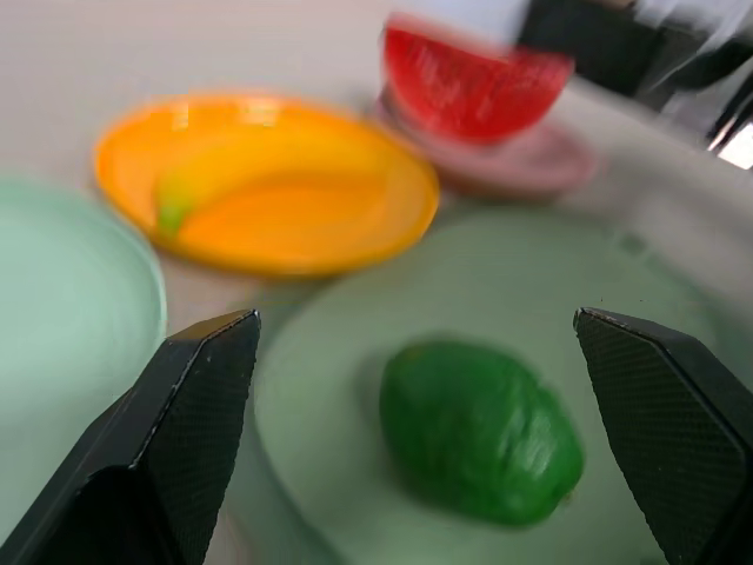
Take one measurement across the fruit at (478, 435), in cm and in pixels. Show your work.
True size ≈ 5.3 cm
Opposite edges: (460, 512), (500, 350)
Size in pixels = √((500 − 460)² + (512 − 350)²) = 167 px
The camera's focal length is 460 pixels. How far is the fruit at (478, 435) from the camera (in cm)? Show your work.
Distance = focal length × true size ÷ size in pixels = 460 × 5.3 ÷ 167 = 14.6 cm
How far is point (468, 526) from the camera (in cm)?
15.5
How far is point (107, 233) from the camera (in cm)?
20.6
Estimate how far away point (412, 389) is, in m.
0.148
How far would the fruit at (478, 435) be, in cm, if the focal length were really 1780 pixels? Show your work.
Distance = focal length × true size ÷ size in pixels = 1780 × 5.3 ÷ 167 = 56.5 cm
